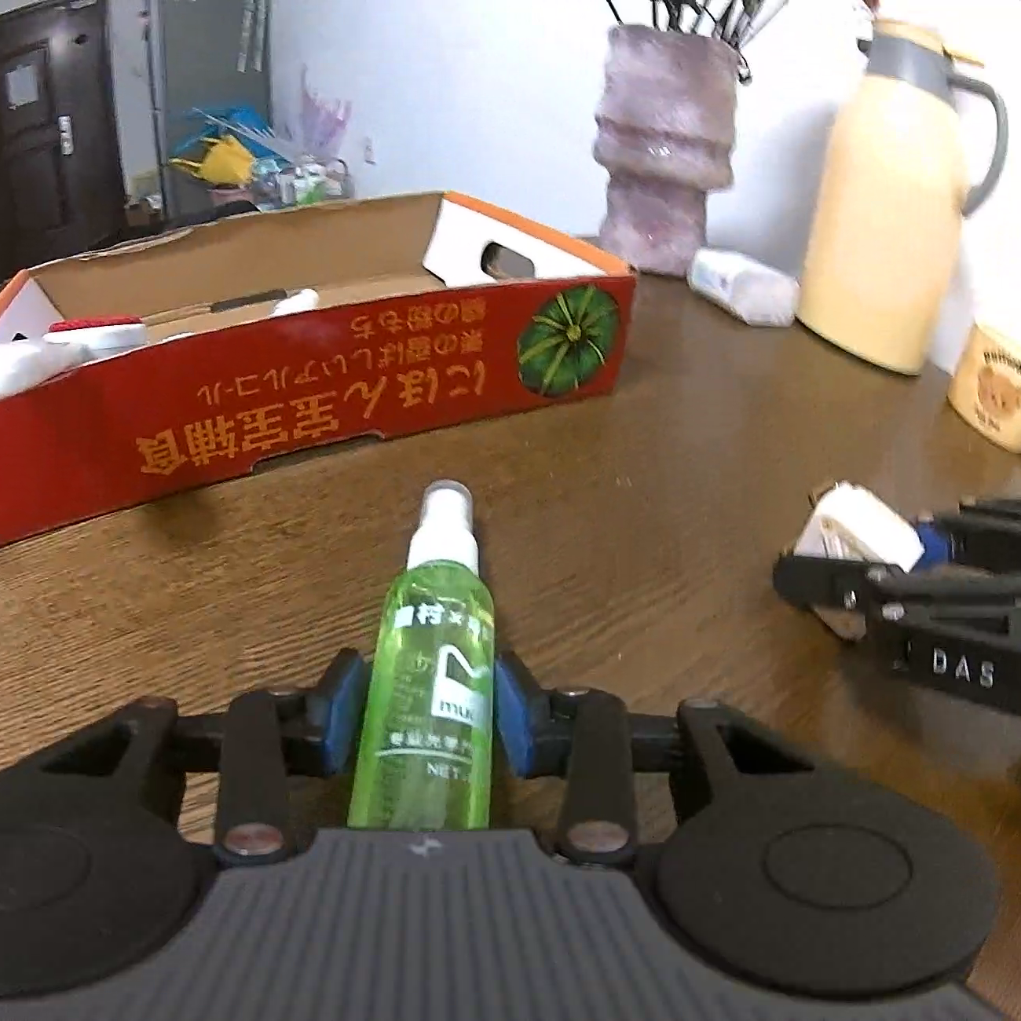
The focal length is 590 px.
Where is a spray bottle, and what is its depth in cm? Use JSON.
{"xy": [431, 675], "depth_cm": 12.4}
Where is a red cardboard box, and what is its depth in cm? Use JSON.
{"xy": [305, 392], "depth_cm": 22.8}
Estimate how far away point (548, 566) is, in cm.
20.8
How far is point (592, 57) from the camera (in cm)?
71.8
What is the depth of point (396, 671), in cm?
12.7
